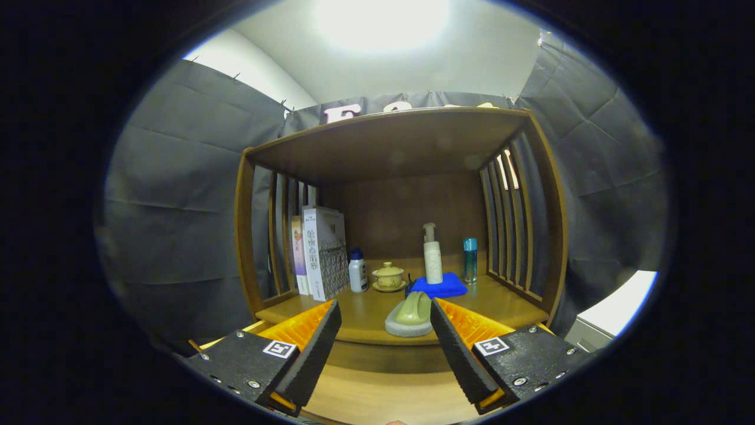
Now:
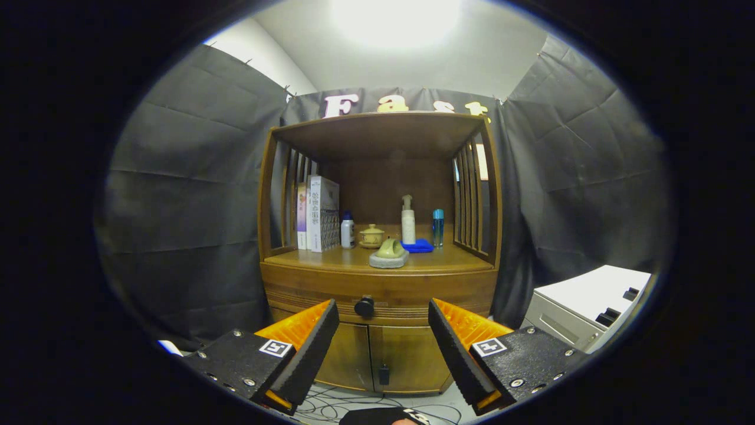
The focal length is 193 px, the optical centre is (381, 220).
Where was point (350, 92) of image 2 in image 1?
[351, 102]
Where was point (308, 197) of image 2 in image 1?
[303, 235]
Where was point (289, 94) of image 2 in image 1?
[286, 109]
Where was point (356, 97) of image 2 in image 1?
[358, 107]
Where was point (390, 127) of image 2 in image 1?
[399, 133]
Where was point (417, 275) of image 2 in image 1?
hidden
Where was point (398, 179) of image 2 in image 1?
[416, 203]
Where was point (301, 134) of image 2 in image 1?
[287, 152]
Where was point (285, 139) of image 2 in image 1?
[266, 160]
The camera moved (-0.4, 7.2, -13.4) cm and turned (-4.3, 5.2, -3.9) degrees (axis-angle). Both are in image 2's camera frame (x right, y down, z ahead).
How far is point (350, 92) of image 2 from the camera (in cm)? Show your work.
Match in image 1: (351, 102)
Lens distortion: too large to triangulate
Estimated depth ≈ 123.1 cm
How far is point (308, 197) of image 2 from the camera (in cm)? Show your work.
Match in image 1: (303, 235)
Lens distortion: small
With the camera's turn undone = (303, 235) rotated by (4.3, -5.2, 3.9) degrees = (282, 215)
Shift in x = 282 - 308 = -26 px
Pixels from centre = 282 - 381 = -99 px
Depth = (focal length · move right - pixels from centre · move ahead) / shift = (193 · (-0.4) - (-99) · (-13.4)) / (-26) = (-77.2 - 1326.6) / (-26) = -1403.8 / (-26) = 54.0 cm
